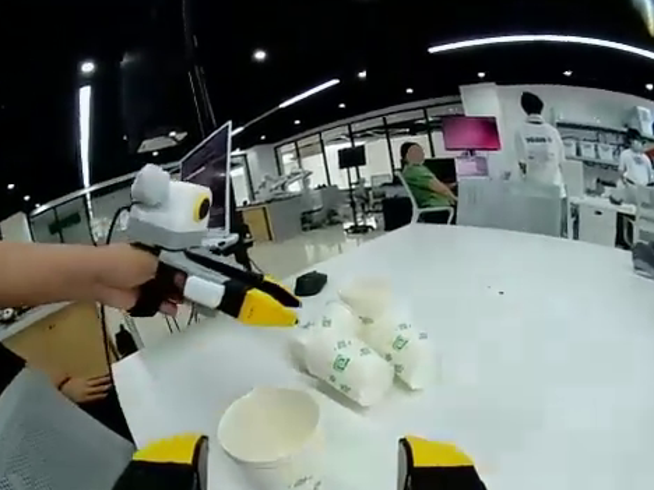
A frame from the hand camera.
Prompt: How far does the camera sit from the upright cup seen at column 271, row 444?
a: 15 cm
b: 119 cm
c: 30 cm
d: 60 cm
Response: a

Prompt: So which is further, the surface at column 46, row 296 or the surface at column 162, row 360?
a: the surface at column 162, row 360
b: the surface at column 46, row 296
Response: a

Prompt: From the camera, how far is the surface at column 320, row 318?
a: 37 cm
b: 74 cm
c: 146 cm
d: 19 cm
Response: a

Prompt: What's the distance from my viewpoint to the surface at column 551, row 288?
a: 48 cm
b: 181 cm
c: 351 cm
d: 93 cm
Response: a

Prompt: Between the surface at column 491, row 115 and the surface at column 172, row 293, which is at greater depth?
a: the surface at column 172, row 293
b: the surface at column 491, row 115
Response: b

Prompt: Estimate the real-world distance between the upright cup seen at column 271, row 444 and the surface at column 162, row 360.
a: 56 cm
b: 84 cm
c: 38 cm
Response: c

Prompt: Need depth of the surface at column 484, row 397 from the camera.
a: 26 cm
b: 13 cm
c: 51 cm
d: 7 cm
Response: a

Prompt: Distance, the surface at column 46, row 296 to the surface at column 491, row 115?
a: 505 cm
b: 292 cm
c: 168 cm
Response: a

